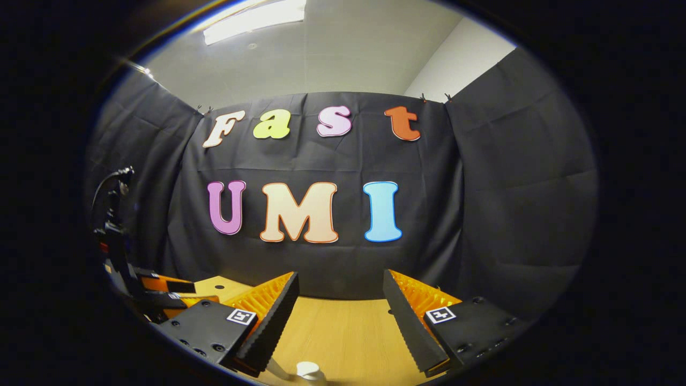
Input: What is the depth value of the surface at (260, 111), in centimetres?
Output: The camera is 97.1 cm from the surface at (260, 111).
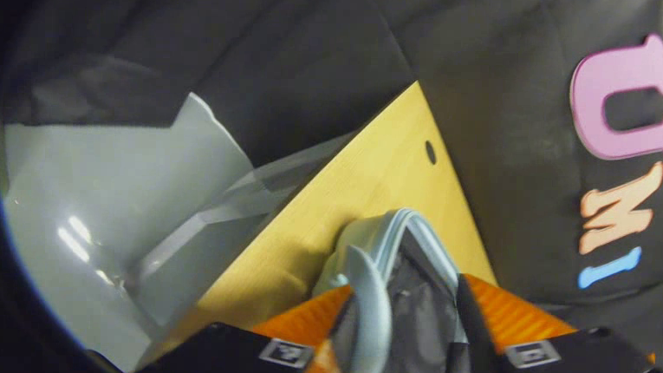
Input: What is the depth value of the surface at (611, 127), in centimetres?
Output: The camera is 35.9 cm from the surface at (611, 127).
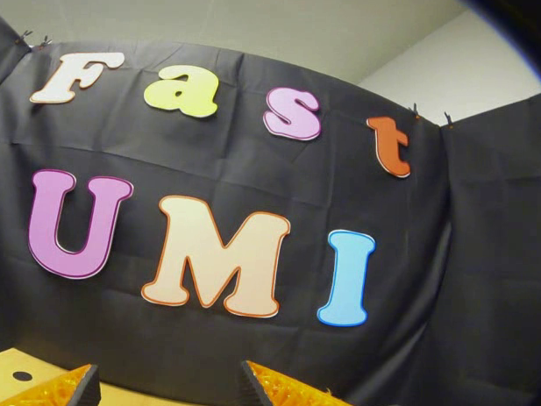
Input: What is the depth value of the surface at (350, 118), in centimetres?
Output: The camera is 106.5 cm from the surface at (350, 118).
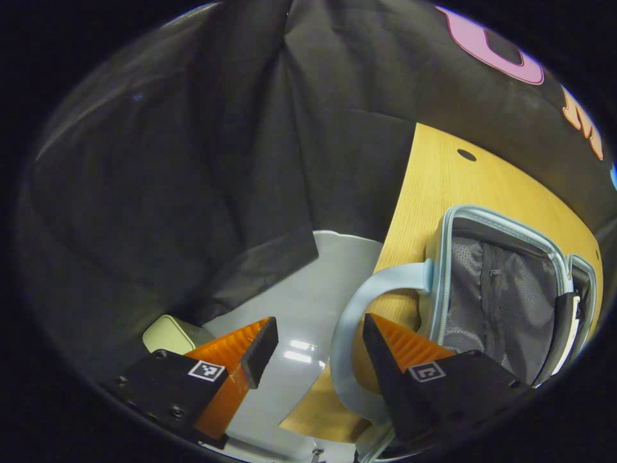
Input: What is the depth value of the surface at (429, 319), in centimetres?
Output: The camera is 10.8 cm from the surface at (429, 319).
